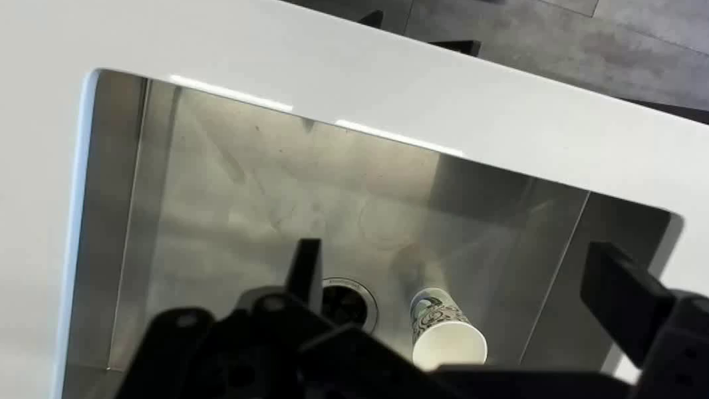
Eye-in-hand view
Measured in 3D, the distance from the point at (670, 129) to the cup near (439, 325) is 0.307 m.
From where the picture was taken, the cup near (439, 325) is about 0.558 m away.
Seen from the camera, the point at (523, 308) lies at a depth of 0.688 m.
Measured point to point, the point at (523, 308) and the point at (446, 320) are 0.183 m apart.
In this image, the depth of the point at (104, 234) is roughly 0.524 m.
